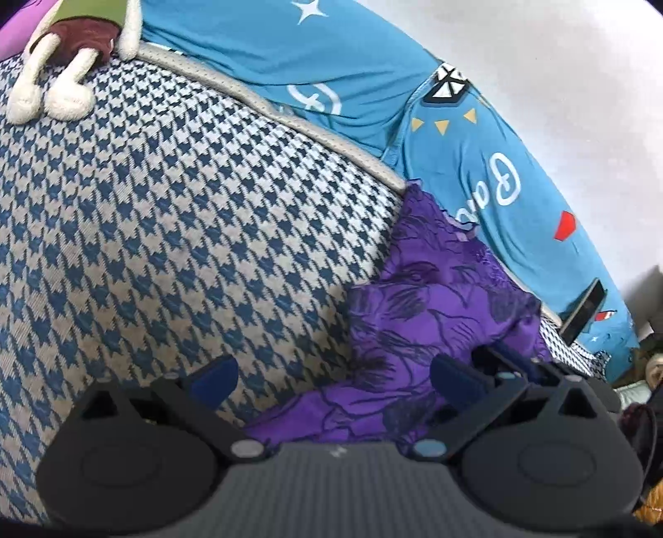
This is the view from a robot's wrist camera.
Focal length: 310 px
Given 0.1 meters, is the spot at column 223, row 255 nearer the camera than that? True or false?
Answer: false
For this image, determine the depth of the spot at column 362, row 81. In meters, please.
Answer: 0.321 meters
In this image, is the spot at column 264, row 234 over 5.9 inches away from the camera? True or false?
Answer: true
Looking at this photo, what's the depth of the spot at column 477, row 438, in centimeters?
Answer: 6.4 centimeters
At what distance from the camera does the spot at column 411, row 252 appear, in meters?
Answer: 0.282 meters
